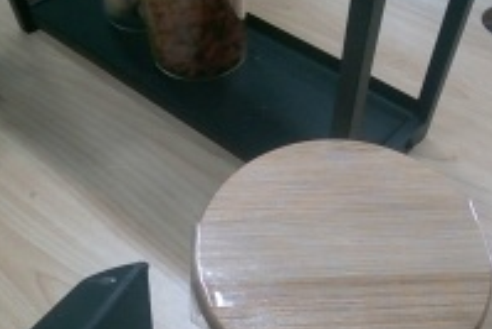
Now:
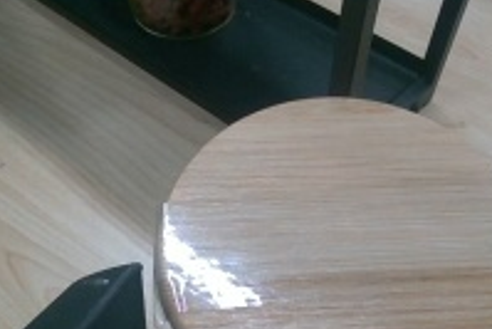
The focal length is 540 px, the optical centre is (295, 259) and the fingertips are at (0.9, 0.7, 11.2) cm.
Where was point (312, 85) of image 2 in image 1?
[316, 123]
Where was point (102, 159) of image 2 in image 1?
[124, 189]
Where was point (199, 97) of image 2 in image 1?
[213, 133]
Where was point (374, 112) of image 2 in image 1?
[367, 151]
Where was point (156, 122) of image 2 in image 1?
[174, 156]
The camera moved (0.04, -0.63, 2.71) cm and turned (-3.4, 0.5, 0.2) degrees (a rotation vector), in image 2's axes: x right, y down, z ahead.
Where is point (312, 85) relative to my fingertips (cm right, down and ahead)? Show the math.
In image 1: (316, 123)
Lens distortion: small
With the camera's turn undone = (316, 123) rotated by (3.4, -0.5, -0.2) degrees = (311, 88)
Disparity in y = 88 - 85 = 3 px, too small to triangulate
Depth by eye: about 35.1 cm
Right of the camera = (x - centre x) * depth / focal length = (312 - 295) * 35.1 / 540 = 1.1 cm
Down from the camera = (y - centre y) * depth / focal length = (85 - 259) * 35.1 / 540 = -11.3 cm
Offset = (right, down, depth) - fingertips = (1.1, -11.3, 35.1) - (0.9, 0.7, 11.2) = (0.2, -12.0, 23.9) cm
Is that point where the fingertips would close? no
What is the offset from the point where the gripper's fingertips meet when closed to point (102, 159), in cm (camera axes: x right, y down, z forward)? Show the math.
In image 1: (124, 189)
Lens distortion: small
With the camera's turn undone = (124, 189) rotated by (3.4, -0.5, -0.2) degrees = (117, 156)
Disparity in x = 117 - 102 = 15 px
Pixels from centre = 117 - 295 = -178 px
Depth = (focal length * move right - pixels from centre * move ahead) / disparity = (540 * 0.04 - (-178) * 2.71) / 15 = (21.6 - (-482.38)) / 15 = 503.98 / 15 = 33.6 cm
Right of the camera = (x - centre x) * depth / focal length = (102 - 295) * 33.6 / 540 = -12.0 cm
Down from the camera = (y - centre y) * depth / focal length = (159 - 259) * 33.6 / 540 = -6.2 cm
Offset = (right, down, depth) - fingertips = (-12.0, -6.2, 33.6) - (0.9, 0.7, 11.2) = (-12.9, -6.9, 22.4) cm
Is that point where the fingertips would close? no
